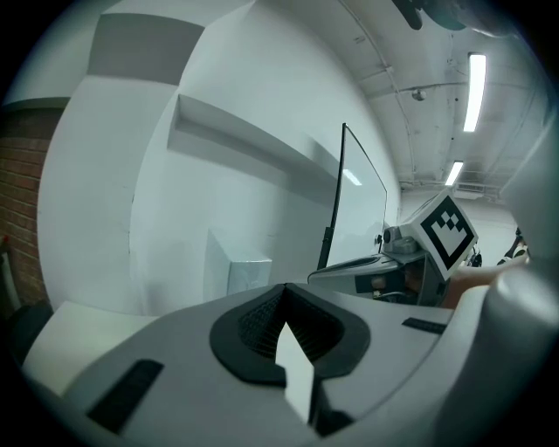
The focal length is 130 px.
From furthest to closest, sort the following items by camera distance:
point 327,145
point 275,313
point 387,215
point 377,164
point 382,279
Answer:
1. point 387,215
2. point 377,164
3. point 327,145
4. point 382,279
5. point 275,313

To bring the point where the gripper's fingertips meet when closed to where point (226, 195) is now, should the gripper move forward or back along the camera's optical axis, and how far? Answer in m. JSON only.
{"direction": "forward", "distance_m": 0.454}

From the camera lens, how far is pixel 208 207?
0.522 metres

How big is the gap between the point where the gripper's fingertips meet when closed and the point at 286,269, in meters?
0.773

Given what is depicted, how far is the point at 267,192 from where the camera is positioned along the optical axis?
27.15 inches

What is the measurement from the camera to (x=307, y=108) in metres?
0.602

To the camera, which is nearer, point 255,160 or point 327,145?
point 255,160

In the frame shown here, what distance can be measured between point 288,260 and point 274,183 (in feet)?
1.598

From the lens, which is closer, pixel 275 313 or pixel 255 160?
pixel 275 313

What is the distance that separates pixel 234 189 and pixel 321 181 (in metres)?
0.622

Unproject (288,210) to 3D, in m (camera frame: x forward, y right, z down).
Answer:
(0.791, 0.043, -0.063)

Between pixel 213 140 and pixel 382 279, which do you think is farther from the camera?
pixel 213 140

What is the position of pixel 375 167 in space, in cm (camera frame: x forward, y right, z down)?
(144.3, 121.7, -70.7)

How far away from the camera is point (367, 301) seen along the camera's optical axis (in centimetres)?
6.6

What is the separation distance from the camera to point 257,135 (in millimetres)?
510

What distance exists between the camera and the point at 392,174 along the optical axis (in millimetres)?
2377

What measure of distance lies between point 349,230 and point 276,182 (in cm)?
48.5

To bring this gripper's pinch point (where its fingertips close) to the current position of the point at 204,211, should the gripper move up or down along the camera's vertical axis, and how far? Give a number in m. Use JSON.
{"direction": "up", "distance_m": 0.094}

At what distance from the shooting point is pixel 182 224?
1.515 feet

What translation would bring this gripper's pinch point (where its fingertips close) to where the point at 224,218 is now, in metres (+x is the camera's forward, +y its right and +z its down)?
(0.458, -0.267, -0.065)

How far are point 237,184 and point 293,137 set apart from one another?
0.349 m

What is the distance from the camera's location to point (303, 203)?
2.828 feet

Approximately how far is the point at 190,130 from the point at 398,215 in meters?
5.219

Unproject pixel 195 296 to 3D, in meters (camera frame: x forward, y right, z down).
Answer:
(0.504, -0.403, 0.351)

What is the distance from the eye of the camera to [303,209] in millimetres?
868

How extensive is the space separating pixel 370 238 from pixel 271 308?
46.97 inches

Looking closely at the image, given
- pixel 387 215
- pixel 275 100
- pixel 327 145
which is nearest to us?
pixel 275 100
